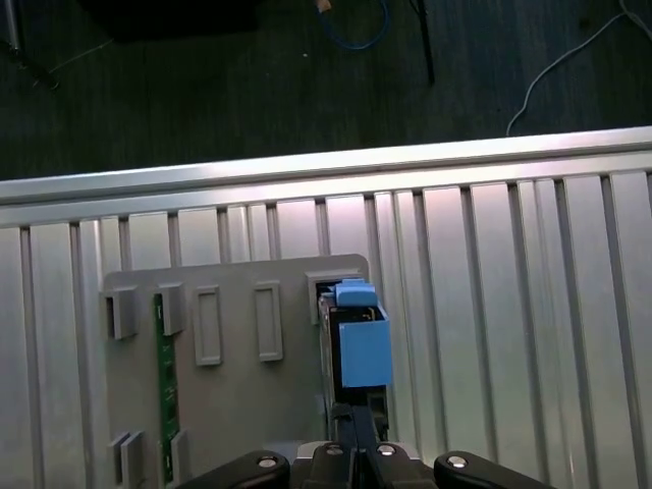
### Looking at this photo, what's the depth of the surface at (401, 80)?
46.2in.

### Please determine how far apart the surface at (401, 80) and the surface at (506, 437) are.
42.2in.

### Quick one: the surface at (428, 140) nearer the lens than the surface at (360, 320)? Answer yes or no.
No.

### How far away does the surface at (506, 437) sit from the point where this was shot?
12.6in.

